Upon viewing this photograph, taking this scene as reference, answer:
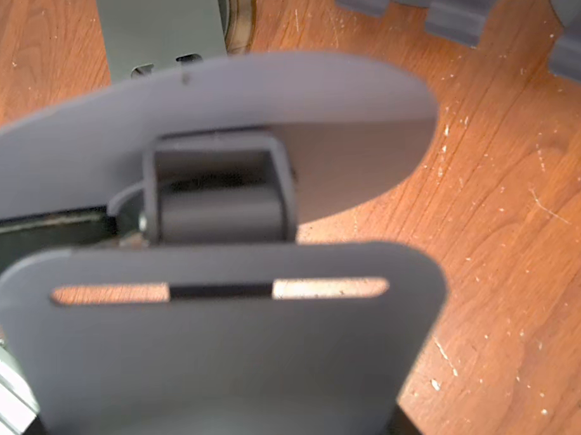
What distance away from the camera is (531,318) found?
0.231 meters

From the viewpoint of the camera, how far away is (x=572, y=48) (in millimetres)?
175

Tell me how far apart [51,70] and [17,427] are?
273mm

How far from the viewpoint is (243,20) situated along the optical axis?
218 millimetres

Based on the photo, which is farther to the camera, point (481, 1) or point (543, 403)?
point (543, 403)

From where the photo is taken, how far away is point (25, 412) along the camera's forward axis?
13.15 inches

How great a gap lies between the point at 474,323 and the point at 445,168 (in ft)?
0.243

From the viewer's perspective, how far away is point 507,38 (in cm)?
20.1

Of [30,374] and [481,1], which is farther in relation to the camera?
[481,1]

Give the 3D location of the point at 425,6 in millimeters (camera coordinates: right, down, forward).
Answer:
(61, -91, 199)

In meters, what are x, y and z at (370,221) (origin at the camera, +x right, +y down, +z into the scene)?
(0.040, 0.000, 0.234)

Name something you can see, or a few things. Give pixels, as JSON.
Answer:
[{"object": "hinge", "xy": [220, 193]}, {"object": "grey phone stand", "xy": [214, 358]}]

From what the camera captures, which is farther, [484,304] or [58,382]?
[484,304]

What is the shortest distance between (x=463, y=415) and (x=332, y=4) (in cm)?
20.8

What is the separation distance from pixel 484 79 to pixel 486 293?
96 mm

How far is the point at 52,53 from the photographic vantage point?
25.3 centimetres

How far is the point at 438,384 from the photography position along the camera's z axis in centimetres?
24.9

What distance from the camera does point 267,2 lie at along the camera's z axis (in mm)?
219
